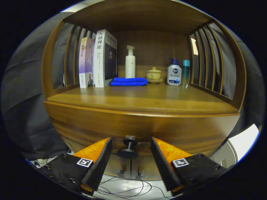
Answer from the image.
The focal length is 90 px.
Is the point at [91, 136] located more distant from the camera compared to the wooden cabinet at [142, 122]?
yes

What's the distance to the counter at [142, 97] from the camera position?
19.6 centimeters

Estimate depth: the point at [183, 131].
13.3 centimeters

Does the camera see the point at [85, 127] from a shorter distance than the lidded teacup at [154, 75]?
yes

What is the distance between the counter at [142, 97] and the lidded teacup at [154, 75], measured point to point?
20.7 centimeters

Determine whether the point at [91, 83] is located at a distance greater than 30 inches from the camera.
no

